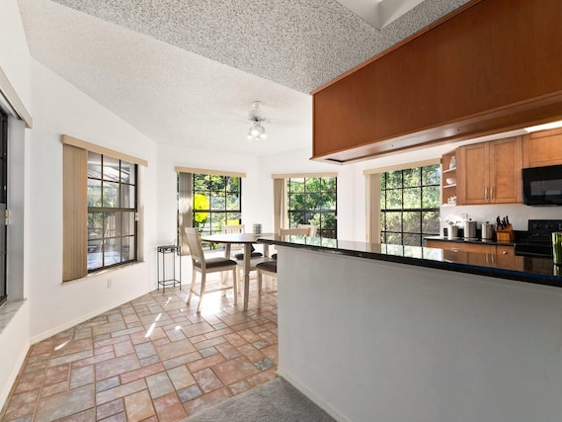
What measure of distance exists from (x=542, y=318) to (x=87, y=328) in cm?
357

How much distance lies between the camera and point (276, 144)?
5066 mm

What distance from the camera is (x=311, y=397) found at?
70.7 inches

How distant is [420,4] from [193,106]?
267 cm

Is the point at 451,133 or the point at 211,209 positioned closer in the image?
the point at 451,133

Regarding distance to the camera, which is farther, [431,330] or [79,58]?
[79,58]

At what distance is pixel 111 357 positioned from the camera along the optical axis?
2352mm

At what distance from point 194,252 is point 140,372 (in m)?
1.75

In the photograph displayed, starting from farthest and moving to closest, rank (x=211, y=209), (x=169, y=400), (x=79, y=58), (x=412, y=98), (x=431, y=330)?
(x=211, y=209)
(x=79, y=58)
(x=169, y=400)
(x=412, y=98)
(x=431, y=330)

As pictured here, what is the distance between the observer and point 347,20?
1357mm

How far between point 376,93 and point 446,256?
96 cm

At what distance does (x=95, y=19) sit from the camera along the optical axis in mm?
1870

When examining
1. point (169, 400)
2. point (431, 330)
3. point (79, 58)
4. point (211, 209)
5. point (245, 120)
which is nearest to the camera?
point (431, 330)

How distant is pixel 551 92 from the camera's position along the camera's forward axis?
1027mm

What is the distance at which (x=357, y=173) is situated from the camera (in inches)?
201

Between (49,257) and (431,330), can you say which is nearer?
(431,330)

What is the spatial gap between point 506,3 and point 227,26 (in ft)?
3.97

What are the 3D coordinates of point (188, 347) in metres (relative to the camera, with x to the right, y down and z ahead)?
(-0.83, 1.22, 2.54)

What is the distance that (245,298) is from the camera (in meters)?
3.49

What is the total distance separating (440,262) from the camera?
1.07 metres

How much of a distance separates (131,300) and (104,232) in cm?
102

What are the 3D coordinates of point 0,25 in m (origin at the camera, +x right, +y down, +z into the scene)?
(-1.67, -1.11, 1.67)

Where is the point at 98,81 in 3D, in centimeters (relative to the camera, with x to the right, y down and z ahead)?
(-180, -128, 278)
